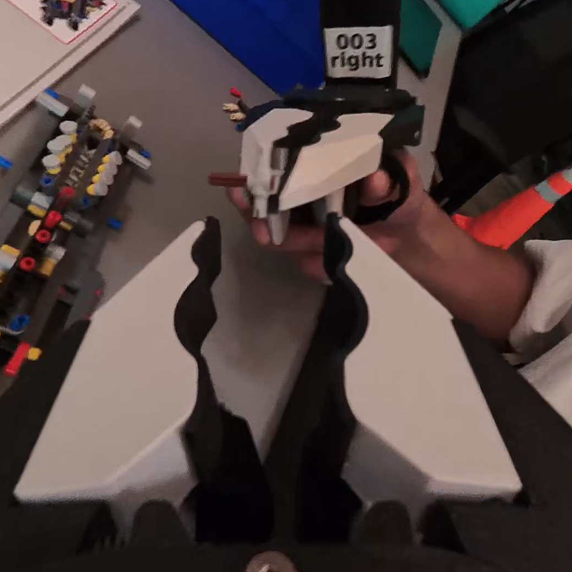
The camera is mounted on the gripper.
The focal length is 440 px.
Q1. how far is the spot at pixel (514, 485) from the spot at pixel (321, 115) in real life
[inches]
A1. 8.4

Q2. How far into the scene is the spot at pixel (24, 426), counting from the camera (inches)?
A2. 2.8

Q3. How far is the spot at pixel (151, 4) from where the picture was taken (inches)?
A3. 14.8

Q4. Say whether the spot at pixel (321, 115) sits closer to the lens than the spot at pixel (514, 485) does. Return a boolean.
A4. False

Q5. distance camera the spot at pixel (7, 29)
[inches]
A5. 10.6

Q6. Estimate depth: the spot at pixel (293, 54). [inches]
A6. 15.9

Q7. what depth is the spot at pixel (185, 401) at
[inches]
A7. 3.0

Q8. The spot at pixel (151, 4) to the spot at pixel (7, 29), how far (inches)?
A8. 5.8

